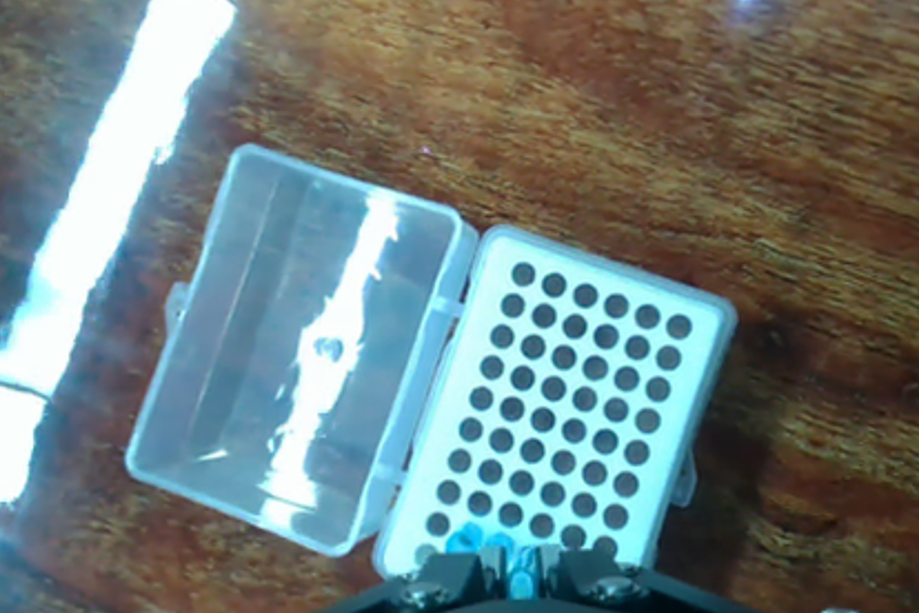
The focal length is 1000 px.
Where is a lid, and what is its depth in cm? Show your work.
Location: (287, 396)
Opposite edges: (245, 518), (361, 182)
Size in the image = √((361 − 245)² + (518 − 182)²) = 355 px
Physical size ≈ 13.2 cm
Depth = focal length × physical size ÷ size in the image = 1000 × 13.2 ÷ 355 = 37.2 cm
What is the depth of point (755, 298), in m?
0.372
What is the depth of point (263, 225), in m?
0.379
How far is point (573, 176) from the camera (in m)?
0.377
